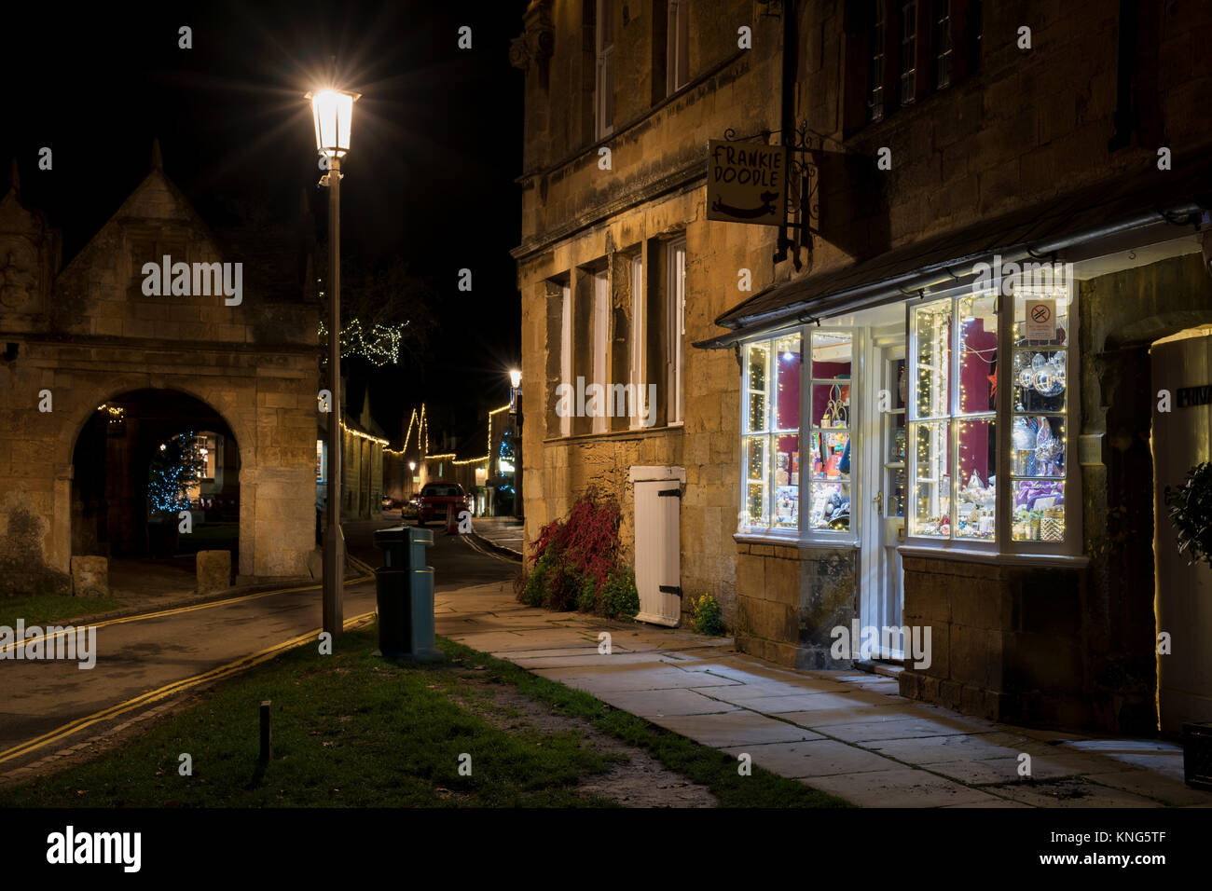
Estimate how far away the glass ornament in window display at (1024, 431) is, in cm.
843.8
